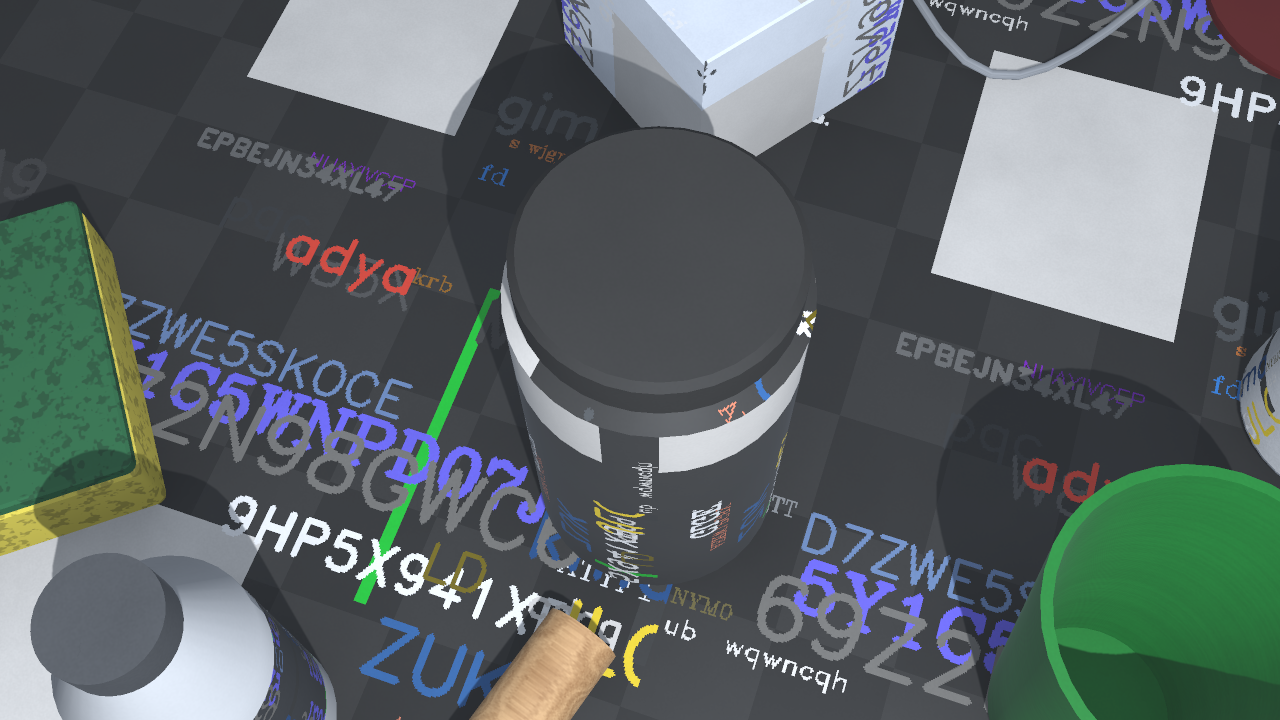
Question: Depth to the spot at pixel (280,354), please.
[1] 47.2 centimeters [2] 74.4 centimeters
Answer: 1

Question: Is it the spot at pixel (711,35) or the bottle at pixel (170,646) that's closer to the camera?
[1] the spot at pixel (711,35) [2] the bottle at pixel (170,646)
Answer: 2

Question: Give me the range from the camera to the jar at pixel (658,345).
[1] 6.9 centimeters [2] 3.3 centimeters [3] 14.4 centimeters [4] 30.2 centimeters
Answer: 4

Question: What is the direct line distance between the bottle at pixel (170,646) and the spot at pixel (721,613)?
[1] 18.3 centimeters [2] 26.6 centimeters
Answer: 1

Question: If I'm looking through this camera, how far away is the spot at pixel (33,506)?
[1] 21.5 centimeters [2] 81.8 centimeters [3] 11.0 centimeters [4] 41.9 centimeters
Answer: 4

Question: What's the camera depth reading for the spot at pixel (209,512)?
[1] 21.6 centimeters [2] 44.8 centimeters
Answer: 2

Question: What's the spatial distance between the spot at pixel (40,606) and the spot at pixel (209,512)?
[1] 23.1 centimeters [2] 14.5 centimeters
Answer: 2

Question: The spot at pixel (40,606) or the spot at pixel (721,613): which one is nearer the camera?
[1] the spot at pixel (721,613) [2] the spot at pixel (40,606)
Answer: 2

